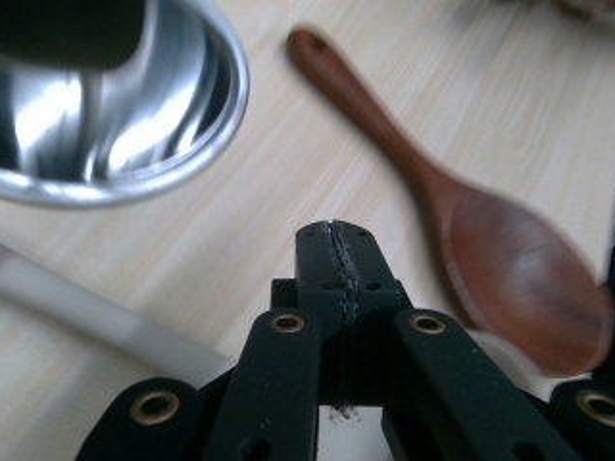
the spot at pixel [506, 108] distance to camera (m): 0.26
the spot at pixel [133, 333] depth value (m): 0.15
larger camera distance the spot at pixel [427, 33] or the spot at pixel [85, 118]: spot at pixel [427, 33]
